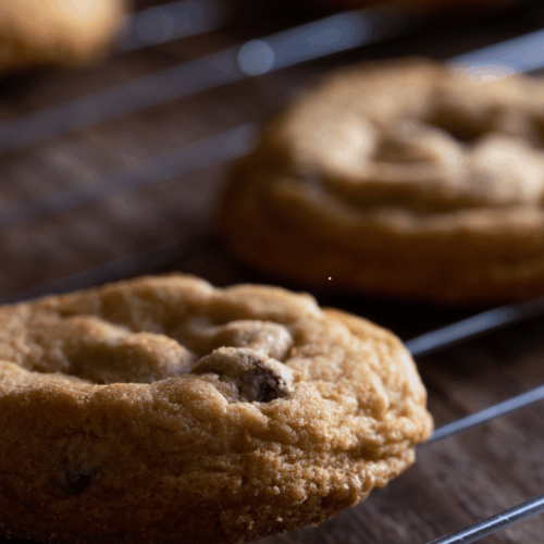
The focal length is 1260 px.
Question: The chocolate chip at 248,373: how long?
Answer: approx. 12mm

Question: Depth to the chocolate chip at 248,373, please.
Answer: approx. 159mm

